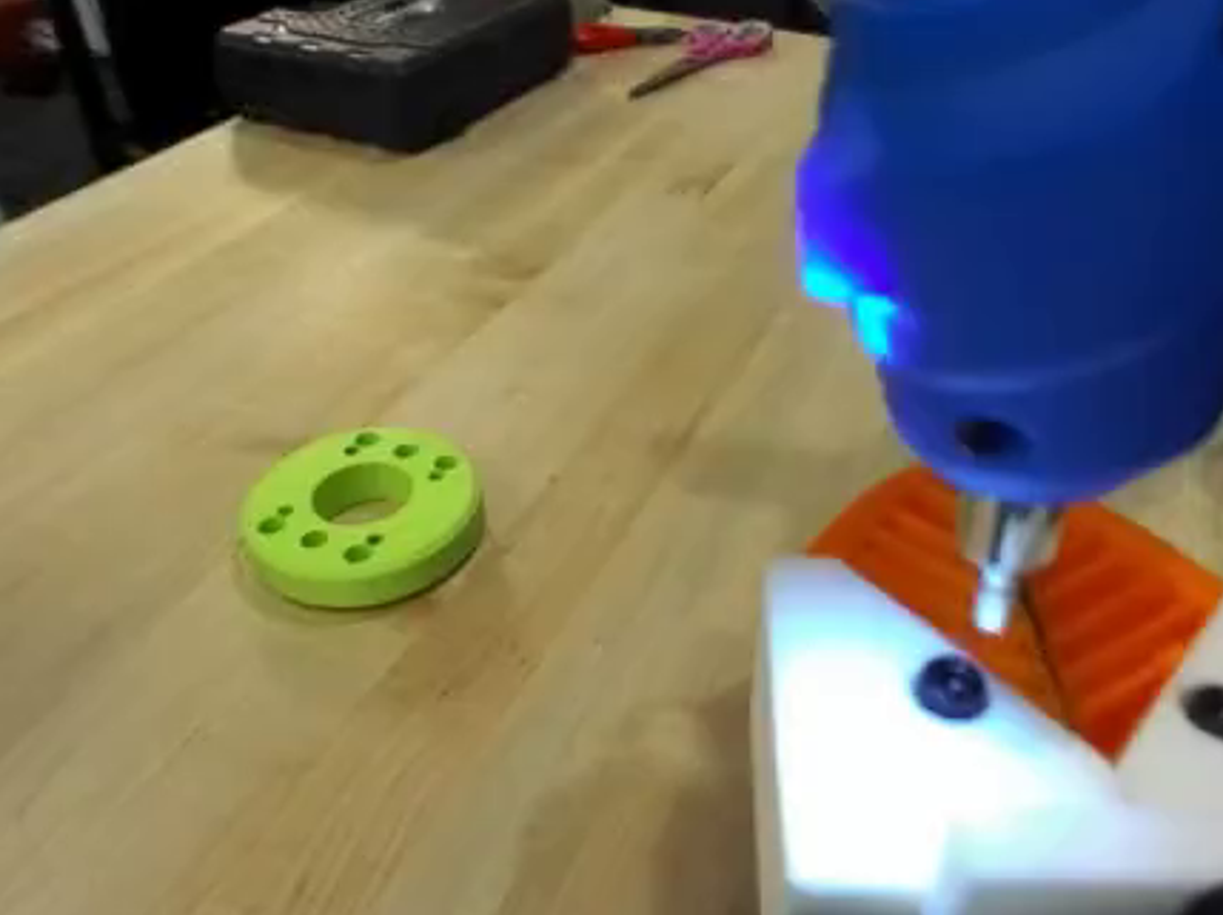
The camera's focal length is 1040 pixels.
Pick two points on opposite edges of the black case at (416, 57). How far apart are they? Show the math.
Actual size ≈ 26.2 cm
Endpoints: (242, 113), (568, 9)
Size in pixels = √((568 − 242)² + (113 − 9)²) = 342 px
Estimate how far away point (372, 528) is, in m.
0.385
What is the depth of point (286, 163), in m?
0.698
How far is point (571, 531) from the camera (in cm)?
41.7
